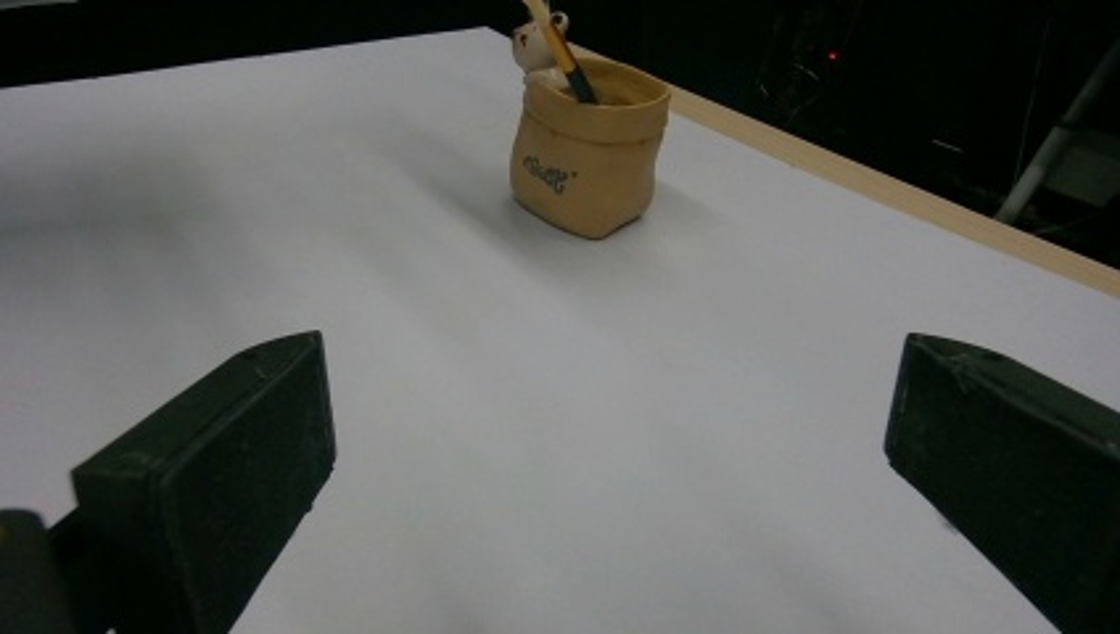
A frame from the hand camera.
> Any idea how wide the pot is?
about 76 mm
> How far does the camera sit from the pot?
about 290 mm
